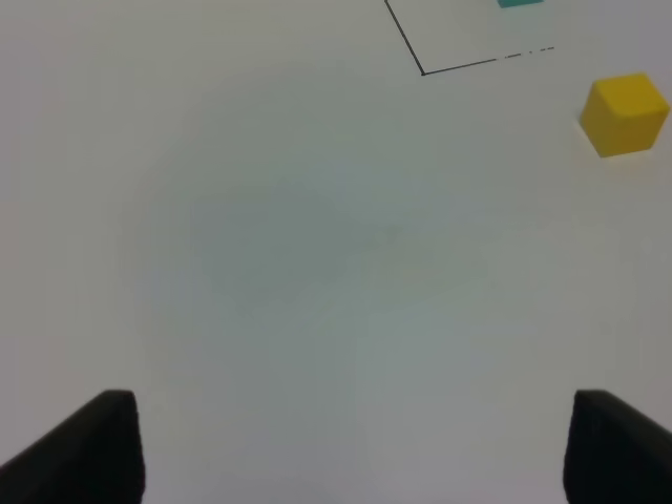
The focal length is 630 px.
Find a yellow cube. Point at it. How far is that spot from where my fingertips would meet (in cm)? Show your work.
Where the fingertips would meet: pixel (359, 411), depth ~ 12.4 cm
Yellow cube: pixel (625, 114), depth ~ 43.9 cm
Forward = object depth - fingertip depth = 43.9 - 12.4 = 31.5 cm
Right of the fingertips ~ 19.0 cm
Down from the fingertips ~ -12.6 cm
Straight-line distance = sqrt(forward**2 + right**2 + down**2) = sqrt(31.5**2 + 19.0**2 + (-12.6)**2) = 38.9 cm
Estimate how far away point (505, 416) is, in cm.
33.5
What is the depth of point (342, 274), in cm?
39.6
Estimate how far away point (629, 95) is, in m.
0.45
